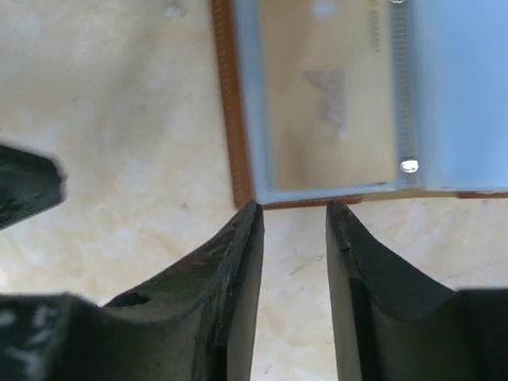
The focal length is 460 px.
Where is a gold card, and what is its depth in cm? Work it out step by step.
Pixel: (323, 19)
Endpoints: (266, 90), (392, 80)
Size in pixels = √((392 − 266)² + (90 − 80)²) = 126 px
True size ≈ 5.5 cm
Depth = focal length × true size / size in pixels = 460 × 5.5 / 126 = 20.1 cm
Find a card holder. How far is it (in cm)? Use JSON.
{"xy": [404, 68], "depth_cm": 19.7}
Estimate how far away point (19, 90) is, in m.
0.211
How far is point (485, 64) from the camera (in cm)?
18.5
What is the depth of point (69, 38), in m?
0.206
